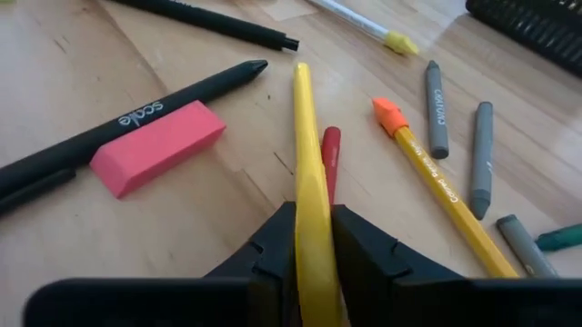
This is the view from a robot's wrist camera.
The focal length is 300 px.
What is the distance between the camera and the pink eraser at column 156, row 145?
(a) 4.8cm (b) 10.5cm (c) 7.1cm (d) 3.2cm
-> (b)
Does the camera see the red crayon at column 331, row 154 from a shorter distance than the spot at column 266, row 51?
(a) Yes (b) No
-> (a)
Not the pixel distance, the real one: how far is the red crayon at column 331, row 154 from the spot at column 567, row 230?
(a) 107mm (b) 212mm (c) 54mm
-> (a)
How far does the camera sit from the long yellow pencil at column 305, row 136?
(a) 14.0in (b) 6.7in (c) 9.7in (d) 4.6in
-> (d)
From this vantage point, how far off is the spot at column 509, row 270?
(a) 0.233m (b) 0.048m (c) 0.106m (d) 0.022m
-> (c)
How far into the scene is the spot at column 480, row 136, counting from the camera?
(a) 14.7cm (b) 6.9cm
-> (a)
